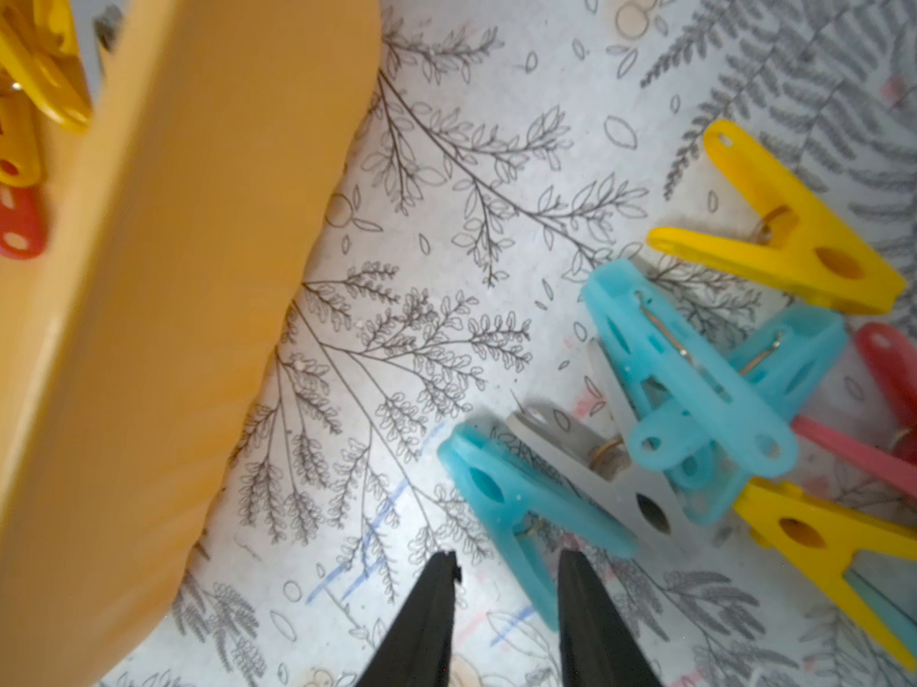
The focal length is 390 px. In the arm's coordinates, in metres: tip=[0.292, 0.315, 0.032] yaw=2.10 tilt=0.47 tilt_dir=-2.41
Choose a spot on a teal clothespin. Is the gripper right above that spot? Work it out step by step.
Teal clothespin: pixel (505, 491)
Spot straight below the gripper: (512, 548)
Offset right in the picture ≈ -0.003 m
Offset up in the picture ≈ 0.015 m
Picture right, in the arm's axes = (cos(yaw), sin(yaw)) = (cos(2.10), sin(2.10)) = (-0.505, 0.863)
Picture up, in the arm's axes = (-sin(yaw), cos(yaw)) = (-0.863, -0.505)
Move = offset right * picture right + offset up * picture up = -0.003 * (-0.505, 0.863) + 0.015 * (-0.863, -0.505) = (-0.011, -0.010) m
New position = tip + move = (0.292, 0.315) + (-0.011, -0.010) = (0.281, 0.305) m
Distance to move = sqrt((-0.011)^2 + (-0.010)^2) = 0.015 m
Lined up (within 0.02 m)? 0.015 < 0.02, so yes
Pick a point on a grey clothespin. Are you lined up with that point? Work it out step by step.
Grey clothespin: pixel (633, 493)
Spot straight below the gripper: (512, 548)
Offset right in the picture ≈ 0.030 m
Offset up in the picture ≈ 0.017 m
Picture right, in the arm's axes = (cos(yaw), sin(yaw)) = (cos(2.10), sin(2.10)) = (-0.505, 0.863)
Picture up, in the arm's axes = (-sin(yaw), cos(yaw)) = (-0.863, -0.505)
Move = offset right * picture right + offset up * picture up = 0.030 * (-0.505, 0.863) + 0.017 * (-0.863, -0.505) = (-0.030, 0.017) m
New position = tip + move = (0.292, 0.315) + (-0.030, 0.017) = (0.262, 0.332) m
Distance to move = sqrt((-0.030)^2 + 0.017^2) = 0.034 m
Lined up (within 0.02 m)? 0.034 >= 0.02, so no
